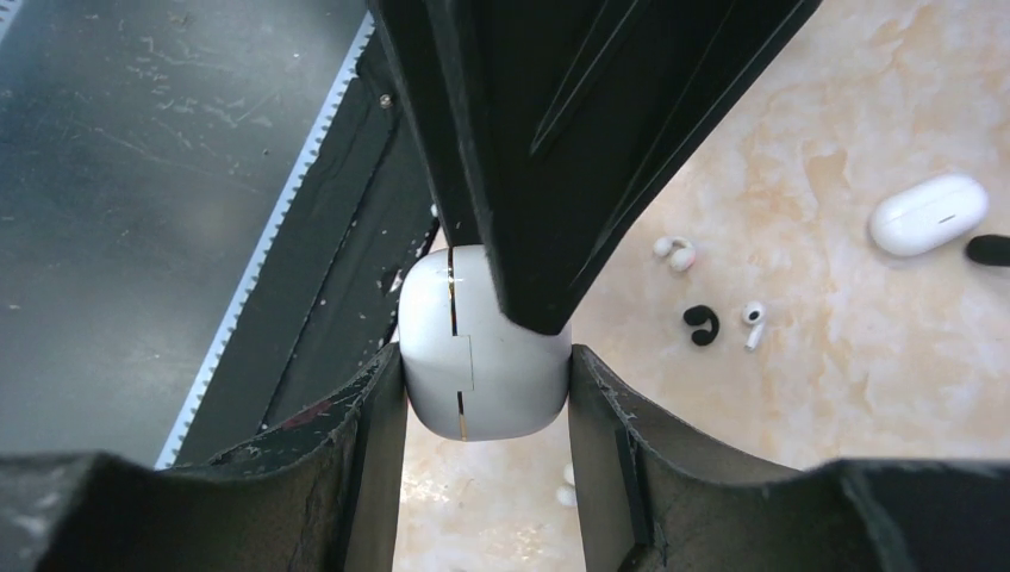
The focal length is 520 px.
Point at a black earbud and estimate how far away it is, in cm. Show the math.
Position in the image: (699, 315)
Opposite edges: (696, 306), (710, 343)
Size in pixels = √((710 - 696)² + (343 - 306)²) = 40 px
True size ≈ 2.6 cm
Distance from the camera = focal length × true size / size in pixels = 520 × 2.6 / 40 = 33.8 cm
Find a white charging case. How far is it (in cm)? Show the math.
Position in the image: (485, 370)
Opposite edges: (400, 343), (571, 343)
Size in pixels = 571 - 400 = 171 px
True size ≈ 4.3 cm
Distance from the camera = focal length × true size / size in pixels = 520 × 4.3 / 171 = 13.1 cm
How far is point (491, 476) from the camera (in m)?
0.351
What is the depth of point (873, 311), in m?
0.332
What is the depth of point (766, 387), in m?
0.334
